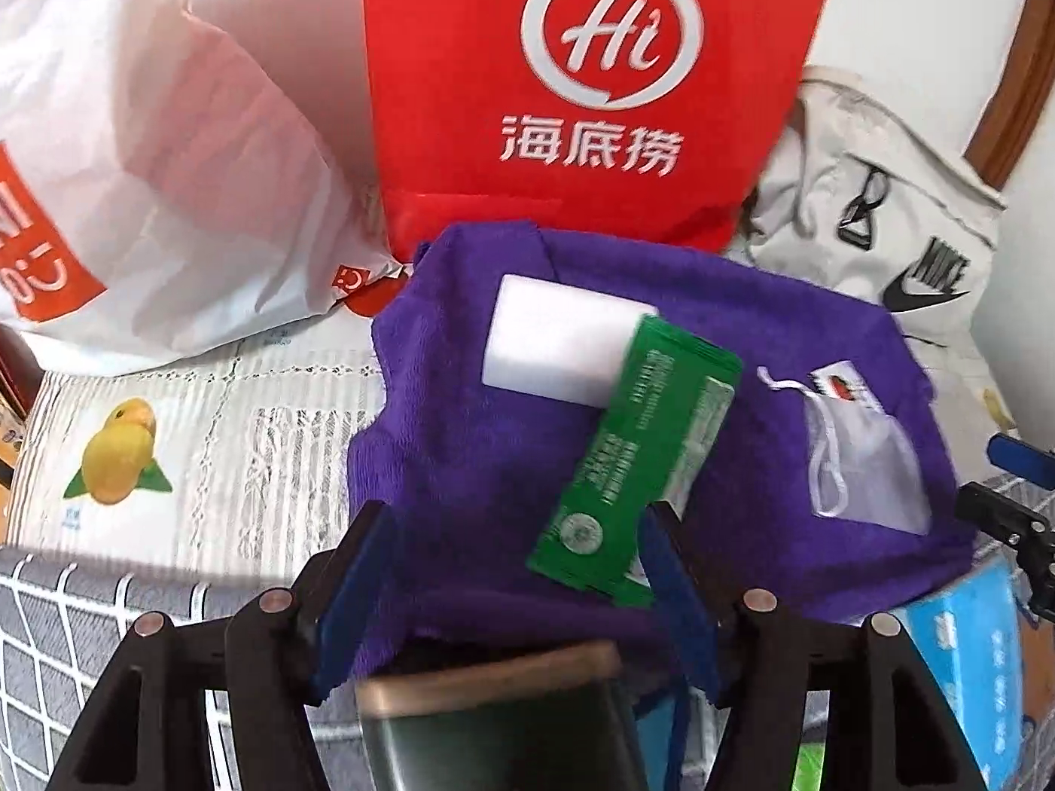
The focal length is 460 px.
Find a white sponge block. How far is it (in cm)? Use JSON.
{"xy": [556, 338], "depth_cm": 21.0}
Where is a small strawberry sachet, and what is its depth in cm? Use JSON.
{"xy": [846, 391], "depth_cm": 25.3}
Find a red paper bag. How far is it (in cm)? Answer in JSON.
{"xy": [593, 48], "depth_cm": 16.9}
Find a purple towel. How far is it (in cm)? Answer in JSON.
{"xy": [495, 455], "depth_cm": 20.7}
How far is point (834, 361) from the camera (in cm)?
27.2
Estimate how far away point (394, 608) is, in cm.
12.5
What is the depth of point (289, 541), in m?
0.180
